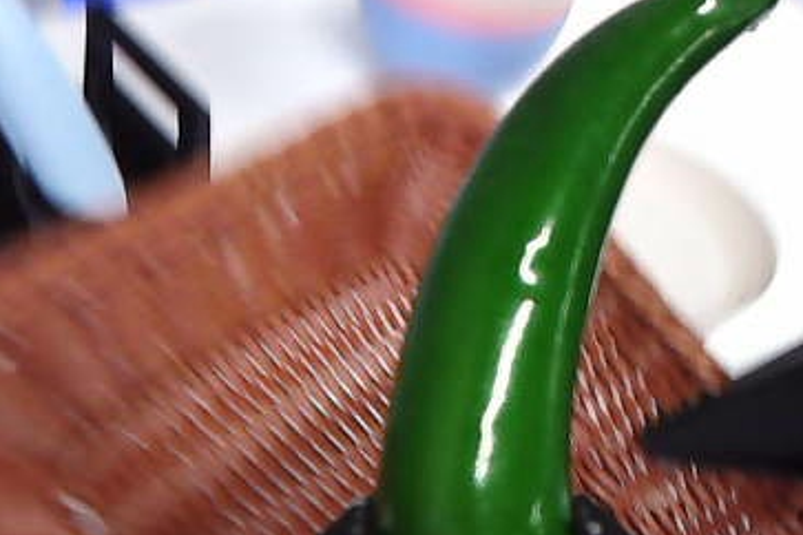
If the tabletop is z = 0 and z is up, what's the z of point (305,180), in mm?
150
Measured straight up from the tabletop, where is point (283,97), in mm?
0
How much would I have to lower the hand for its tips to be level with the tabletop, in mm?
272
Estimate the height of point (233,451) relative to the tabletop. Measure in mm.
88
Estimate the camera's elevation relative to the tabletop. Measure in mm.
383
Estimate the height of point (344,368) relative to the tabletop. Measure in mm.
97
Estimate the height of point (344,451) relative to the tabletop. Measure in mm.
87
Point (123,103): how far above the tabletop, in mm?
45
